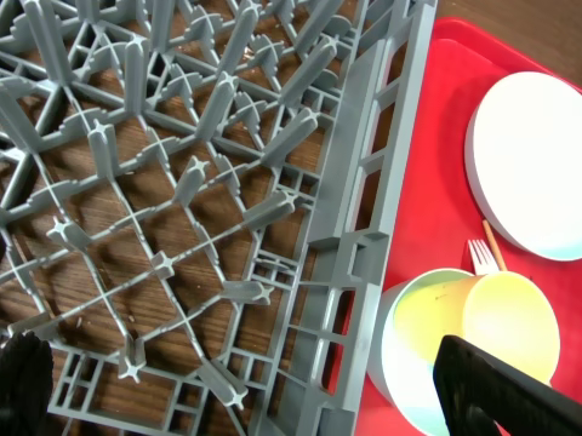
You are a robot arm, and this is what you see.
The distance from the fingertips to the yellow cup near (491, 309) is 0.218m.
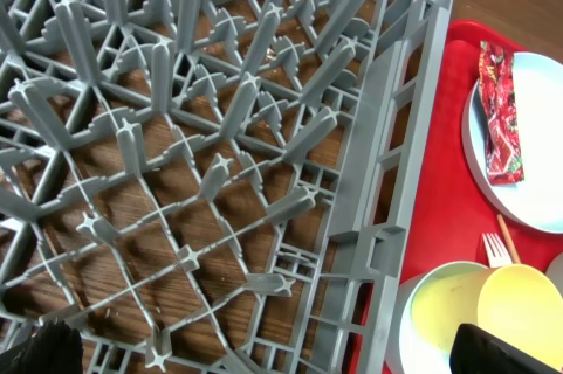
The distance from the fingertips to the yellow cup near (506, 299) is 0.219m.
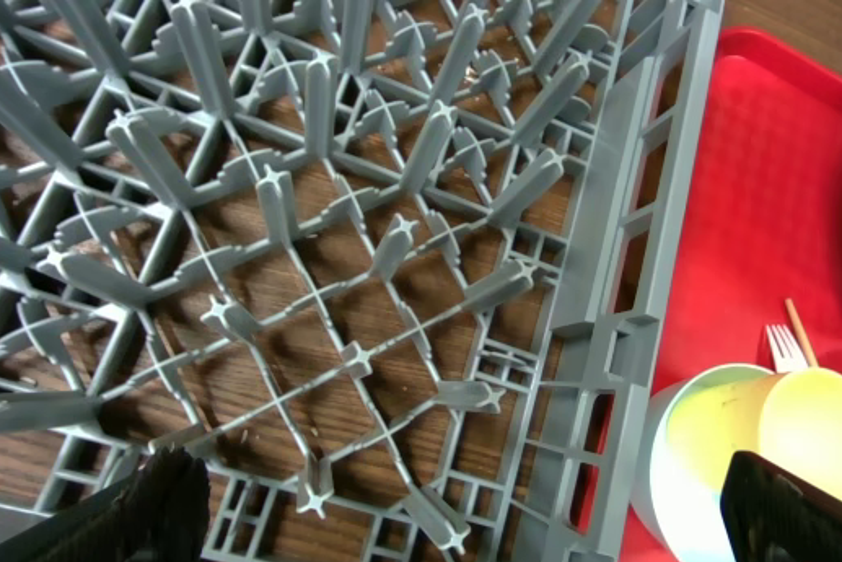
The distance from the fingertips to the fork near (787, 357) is 0.331m.
